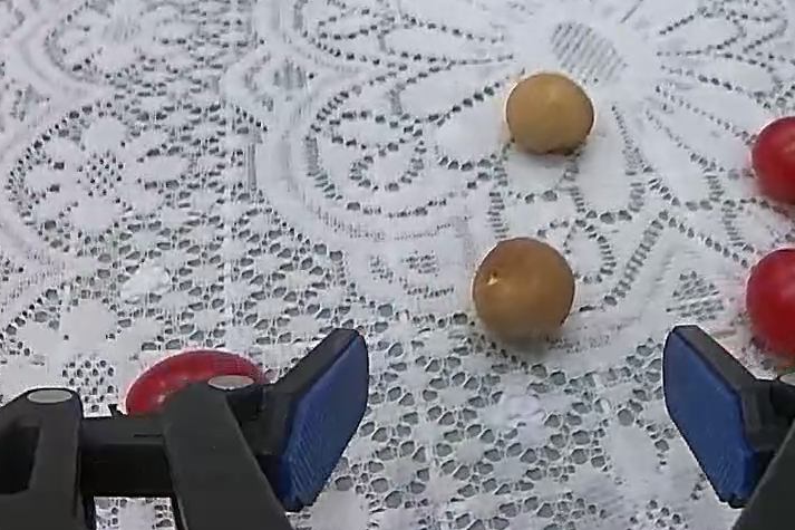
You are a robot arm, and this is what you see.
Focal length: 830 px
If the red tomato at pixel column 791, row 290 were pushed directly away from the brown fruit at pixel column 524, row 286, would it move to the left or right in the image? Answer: right
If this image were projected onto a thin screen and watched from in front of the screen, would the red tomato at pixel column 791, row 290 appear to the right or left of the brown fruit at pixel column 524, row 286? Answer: right
